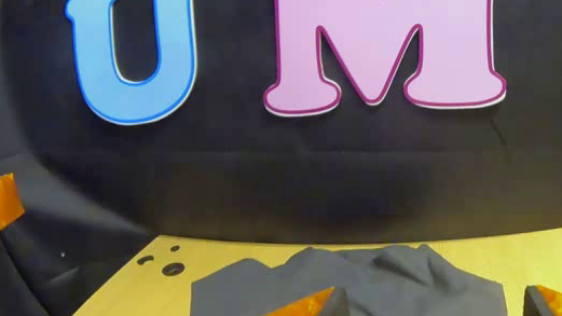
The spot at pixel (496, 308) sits 35 centimetres from the camera.
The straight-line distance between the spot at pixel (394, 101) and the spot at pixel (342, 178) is 17 centimetres.
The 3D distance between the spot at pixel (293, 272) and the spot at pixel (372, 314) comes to 18 centimetres.
